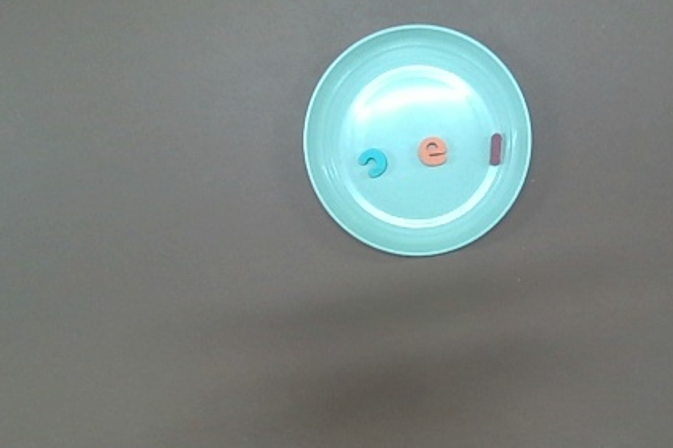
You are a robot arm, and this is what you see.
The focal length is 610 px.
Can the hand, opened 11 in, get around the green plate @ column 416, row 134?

Yes

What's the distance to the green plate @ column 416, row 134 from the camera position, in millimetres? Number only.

547

